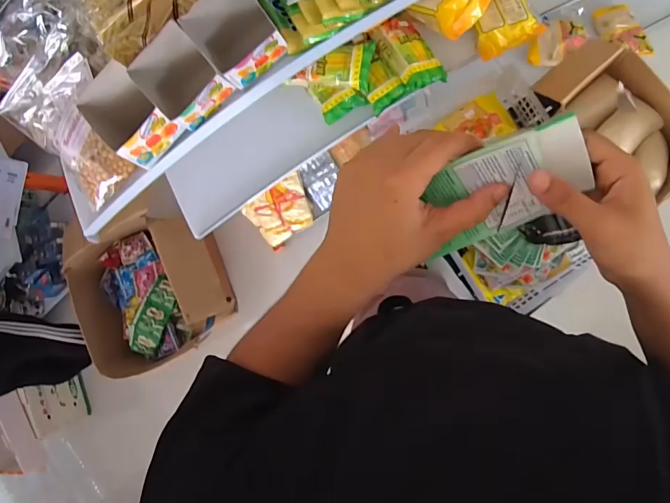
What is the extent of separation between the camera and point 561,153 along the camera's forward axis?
9.96 inches

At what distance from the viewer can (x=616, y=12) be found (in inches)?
39.88

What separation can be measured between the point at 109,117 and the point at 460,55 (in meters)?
0.645

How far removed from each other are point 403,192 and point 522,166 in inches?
3.13

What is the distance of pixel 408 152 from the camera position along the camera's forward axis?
269 millimetres

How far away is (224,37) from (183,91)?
0.292ft

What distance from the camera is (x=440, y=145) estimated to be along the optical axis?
10.47 inches

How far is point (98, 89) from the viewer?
0.455 meters

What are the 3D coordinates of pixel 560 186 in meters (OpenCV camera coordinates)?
(0.138, -0.039, 0.244)

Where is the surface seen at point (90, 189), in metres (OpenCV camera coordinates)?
(-0.354, -0.073, 0.552)

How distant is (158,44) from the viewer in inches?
17.19

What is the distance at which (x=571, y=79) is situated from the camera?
713 millimetres

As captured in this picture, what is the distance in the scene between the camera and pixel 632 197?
8.93 inches

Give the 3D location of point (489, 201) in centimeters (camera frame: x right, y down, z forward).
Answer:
(10.2, -3.3, 28.0)

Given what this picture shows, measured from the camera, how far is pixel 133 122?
46.9cm
